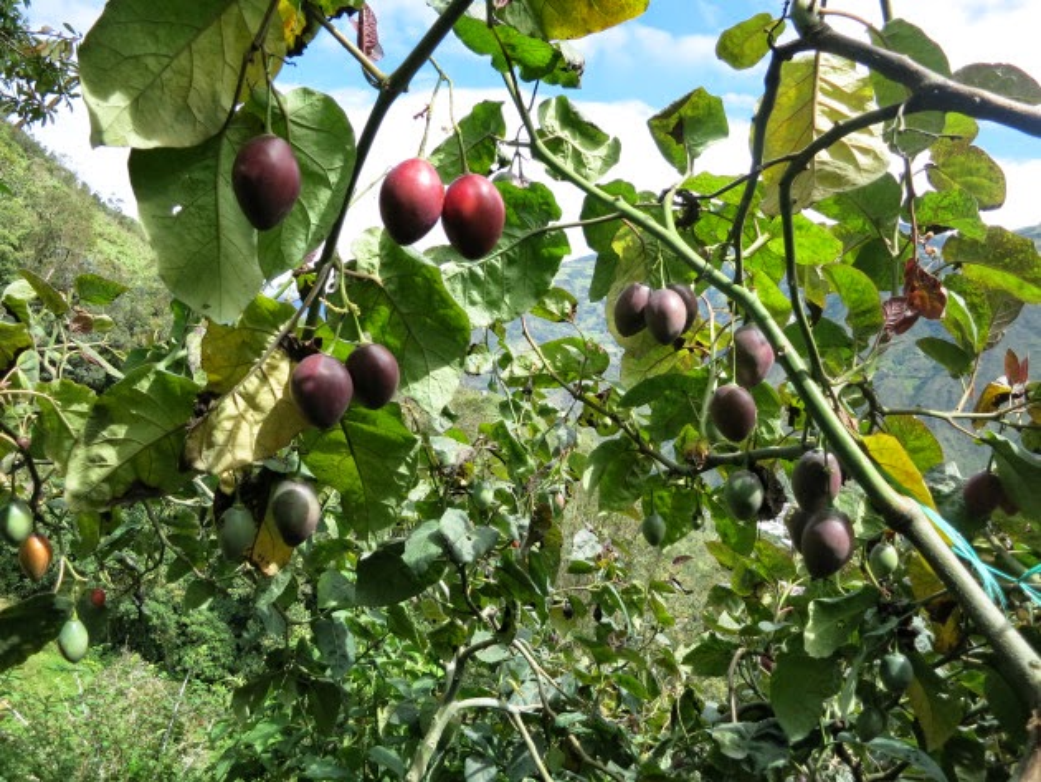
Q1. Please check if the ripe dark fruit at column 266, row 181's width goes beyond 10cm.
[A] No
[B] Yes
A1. [A] No

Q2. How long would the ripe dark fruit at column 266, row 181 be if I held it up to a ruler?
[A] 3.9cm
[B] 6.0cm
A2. [B] 6.0cm

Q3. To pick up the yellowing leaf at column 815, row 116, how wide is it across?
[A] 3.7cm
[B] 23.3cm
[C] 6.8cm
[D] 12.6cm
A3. [D] 12.6cm

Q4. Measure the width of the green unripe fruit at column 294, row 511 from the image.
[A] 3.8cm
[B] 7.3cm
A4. [A] 3.8cm

